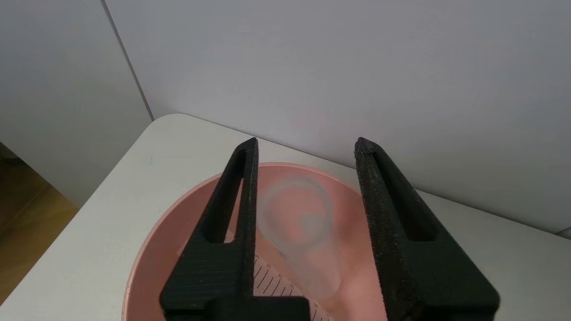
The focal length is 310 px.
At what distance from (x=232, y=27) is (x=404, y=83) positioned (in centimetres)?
12.0

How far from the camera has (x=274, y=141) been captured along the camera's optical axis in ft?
0.99

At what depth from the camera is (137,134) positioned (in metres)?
0.38

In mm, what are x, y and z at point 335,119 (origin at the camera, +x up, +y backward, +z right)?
(33, -249, 40)

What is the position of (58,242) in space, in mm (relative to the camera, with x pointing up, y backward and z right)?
(-65, -240, -180)

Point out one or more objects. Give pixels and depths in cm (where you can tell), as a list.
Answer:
- pink plastic bowl [169, 246]: 17.6 cm
- emptied clear tube [304, 236]

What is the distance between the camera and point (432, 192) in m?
0.28

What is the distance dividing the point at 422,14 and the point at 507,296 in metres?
0.21

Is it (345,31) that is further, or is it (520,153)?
(520,153)

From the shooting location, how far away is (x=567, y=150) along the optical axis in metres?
0.20

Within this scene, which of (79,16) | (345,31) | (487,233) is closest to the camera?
(345,31)

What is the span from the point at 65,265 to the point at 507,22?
1.065ft

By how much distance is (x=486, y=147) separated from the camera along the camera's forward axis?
0.22m

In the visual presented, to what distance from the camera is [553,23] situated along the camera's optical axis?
149 millimetres

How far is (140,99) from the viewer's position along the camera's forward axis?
1.021 feet

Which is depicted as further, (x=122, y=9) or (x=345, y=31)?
(x=122, y=9)

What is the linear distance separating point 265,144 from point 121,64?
149mm

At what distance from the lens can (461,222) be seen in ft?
0.87
